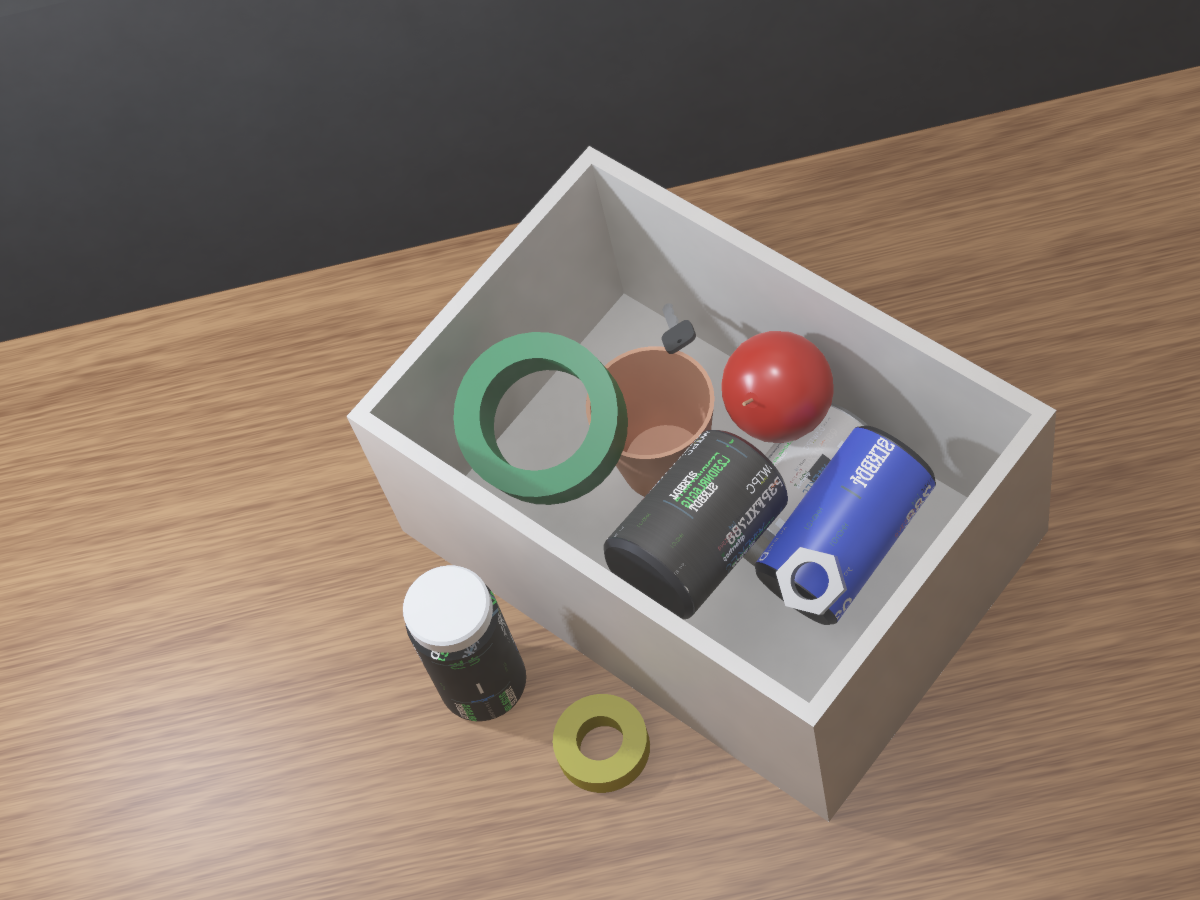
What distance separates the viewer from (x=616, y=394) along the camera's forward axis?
1.490 metres

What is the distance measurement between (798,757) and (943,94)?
2.721 feet

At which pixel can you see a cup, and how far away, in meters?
(659,411), 1.618 meters

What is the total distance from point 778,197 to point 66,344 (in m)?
0.567

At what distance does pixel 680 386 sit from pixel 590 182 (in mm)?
157

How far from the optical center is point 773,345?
4.902 feet

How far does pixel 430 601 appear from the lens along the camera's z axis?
144.8 centimetres

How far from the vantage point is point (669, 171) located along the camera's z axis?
205.3cm

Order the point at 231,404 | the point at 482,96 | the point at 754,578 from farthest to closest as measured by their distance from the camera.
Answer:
the point at 482,96
the point at 231,404
the point at 754,578

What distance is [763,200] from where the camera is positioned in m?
1.721

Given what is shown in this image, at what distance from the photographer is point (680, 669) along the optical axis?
1423 millimetres

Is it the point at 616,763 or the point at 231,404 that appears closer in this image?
the point at 616,763

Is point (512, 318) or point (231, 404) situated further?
point (231, 404)

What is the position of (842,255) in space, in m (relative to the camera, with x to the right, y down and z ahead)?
(0.183, -0.147, 1.687)

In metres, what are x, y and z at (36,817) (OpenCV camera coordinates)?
(-0.393, 0.256, 1.560)

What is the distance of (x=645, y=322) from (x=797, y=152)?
0.447 m

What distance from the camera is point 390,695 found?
1.566 meters

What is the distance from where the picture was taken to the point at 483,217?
81.26 inches
